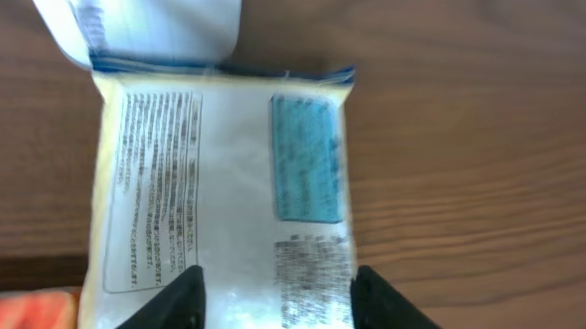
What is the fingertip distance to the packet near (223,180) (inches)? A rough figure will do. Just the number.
2
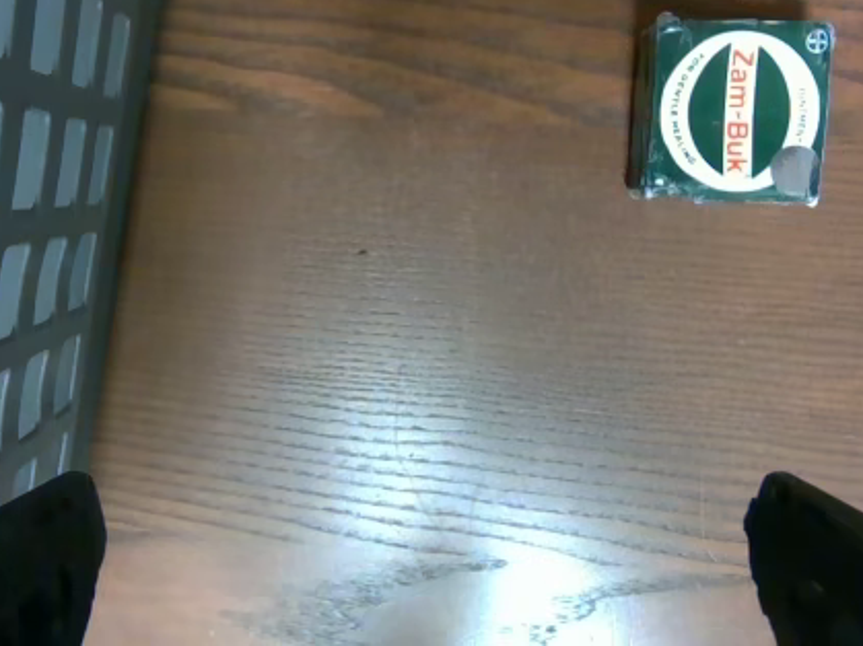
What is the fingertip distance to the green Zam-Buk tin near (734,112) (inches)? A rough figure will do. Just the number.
8
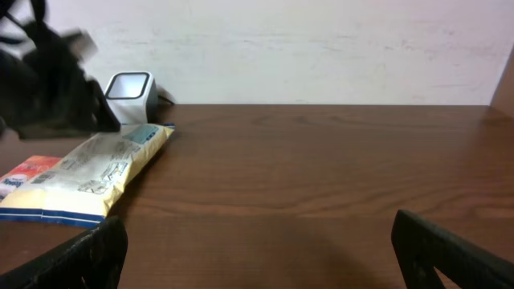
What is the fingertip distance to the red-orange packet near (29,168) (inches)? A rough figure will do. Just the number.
16
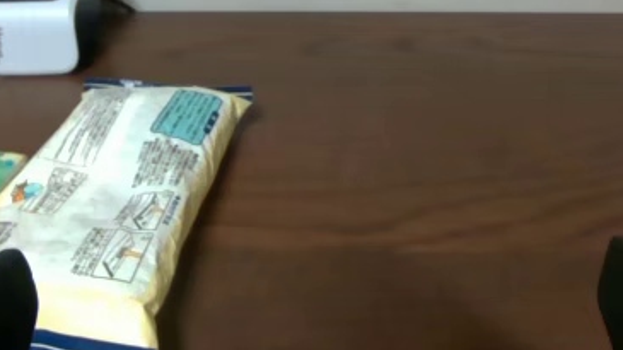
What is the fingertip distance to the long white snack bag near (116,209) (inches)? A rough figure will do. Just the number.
9
